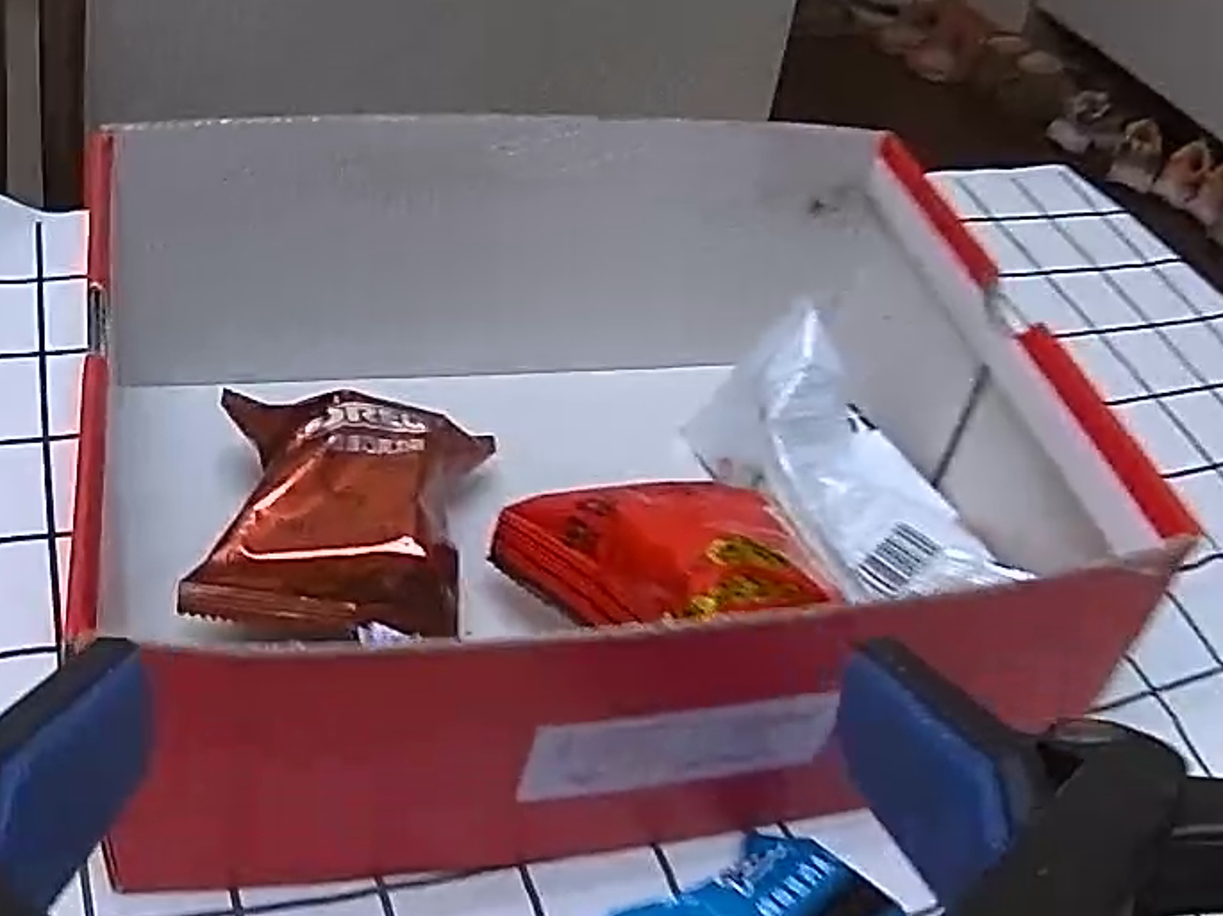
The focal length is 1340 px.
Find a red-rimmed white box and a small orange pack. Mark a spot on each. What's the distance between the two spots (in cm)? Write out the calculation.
Red-rimmed white box: at (557, 283), depth ≈ 46.5 cm
Small orange pack: at (656, 549), depth ≈ 34.6 cm
Offset in the image plane ≈ 7.7 cm
Depth offset = 46.5 − 34.6 = 11.9 cm
Straight-line distance = √(offset in the image plane² + depth offset²) = √(7.7² + 11.9²) = 14.2 cm
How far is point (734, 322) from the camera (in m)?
0.490
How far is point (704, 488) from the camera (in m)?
0.373
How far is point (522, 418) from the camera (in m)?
0.468
